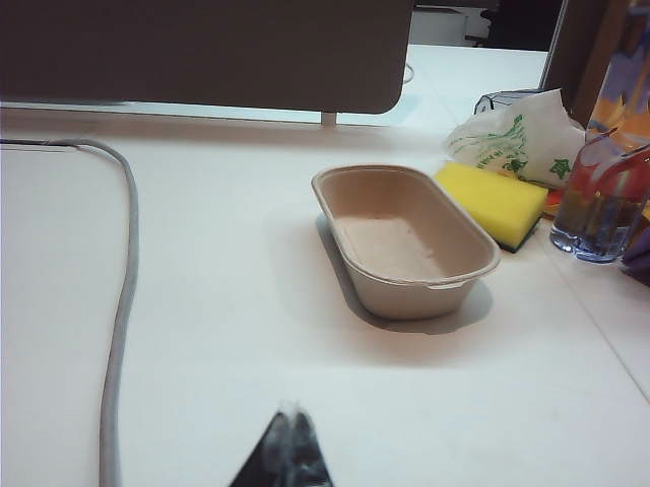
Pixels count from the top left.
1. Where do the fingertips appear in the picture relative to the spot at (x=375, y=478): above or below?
Above
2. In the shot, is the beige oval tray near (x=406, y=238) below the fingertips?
No
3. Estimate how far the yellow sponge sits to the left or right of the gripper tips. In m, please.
Right 0.146 metres
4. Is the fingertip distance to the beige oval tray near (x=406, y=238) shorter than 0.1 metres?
No
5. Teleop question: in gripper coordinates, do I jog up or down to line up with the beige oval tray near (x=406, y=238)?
Down
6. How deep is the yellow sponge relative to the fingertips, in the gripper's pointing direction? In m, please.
0.307 metres
